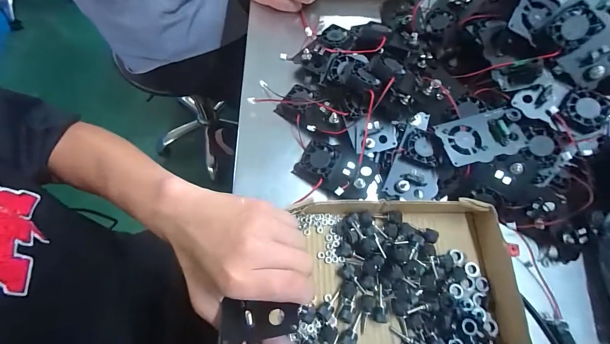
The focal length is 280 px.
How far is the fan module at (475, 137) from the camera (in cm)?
31.3
